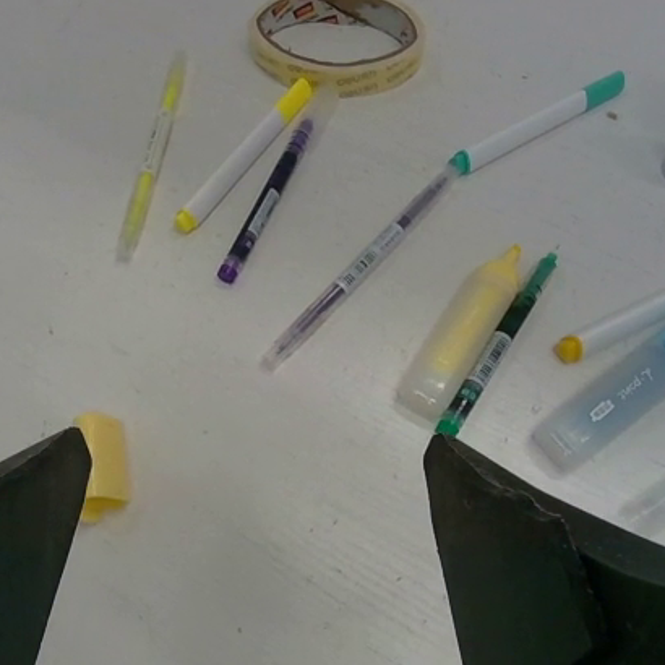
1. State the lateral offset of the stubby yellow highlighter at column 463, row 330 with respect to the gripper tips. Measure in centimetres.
Right: 8.9 cm
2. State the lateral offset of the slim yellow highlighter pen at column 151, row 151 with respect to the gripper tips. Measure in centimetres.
Left: 6.7 cm
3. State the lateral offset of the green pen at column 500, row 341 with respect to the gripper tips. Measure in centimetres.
Right: 10.8 cm
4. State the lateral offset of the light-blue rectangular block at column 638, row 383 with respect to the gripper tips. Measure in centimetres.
Right: 16.4 cm
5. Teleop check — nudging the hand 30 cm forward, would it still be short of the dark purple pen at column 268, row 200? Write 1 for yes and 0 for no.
0
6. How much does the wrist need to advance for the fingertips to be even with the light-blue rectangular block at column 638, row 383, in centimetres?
9.4 cm
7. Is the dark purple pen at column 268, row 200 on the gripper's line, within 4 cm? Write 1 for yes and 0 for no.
0
